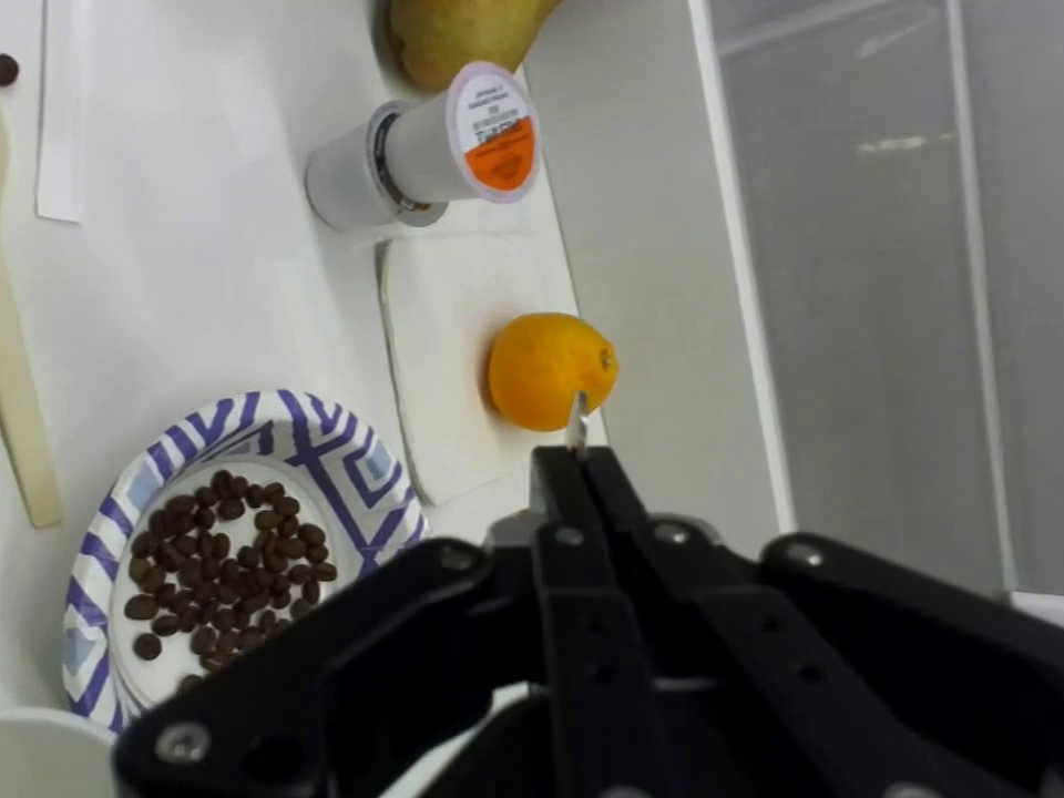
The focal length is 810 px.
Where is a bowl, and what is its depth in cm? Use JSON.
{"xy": [278, 436], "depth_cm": 30.1}
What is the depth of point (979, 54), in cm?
36.5
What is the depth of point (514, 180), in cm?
29.8
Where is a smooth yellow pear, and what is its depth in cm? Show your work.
Position in the image: (447, 31)
Edges: (392, 45), (530, 45)
Size in pixels = 530 − 392 = 138 px
Actual size ≈ 6.4 cm
Distance from the camera = focal length × actual size / size in pixels = 810 × 6.4 / 138 = 37.6 cm
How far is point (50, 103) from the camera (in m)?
0.272
